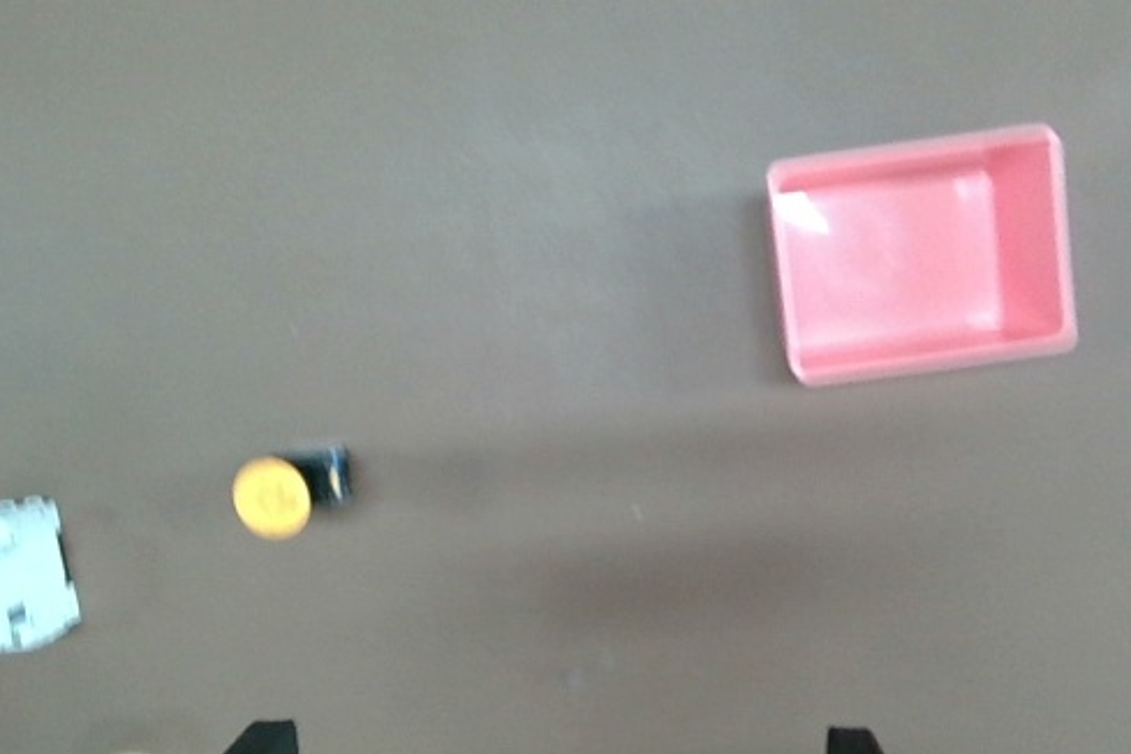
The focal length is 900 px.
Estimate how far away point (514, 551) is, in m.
0.541
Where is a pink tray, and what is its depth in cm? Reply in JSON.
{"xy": [926, 260], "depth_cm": 51.4}
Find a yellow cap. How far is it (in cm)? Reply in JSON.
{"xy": [271, 496], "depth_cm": 45.8}
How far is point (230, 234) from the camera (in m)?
0.516
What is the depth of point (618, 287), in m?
0.519
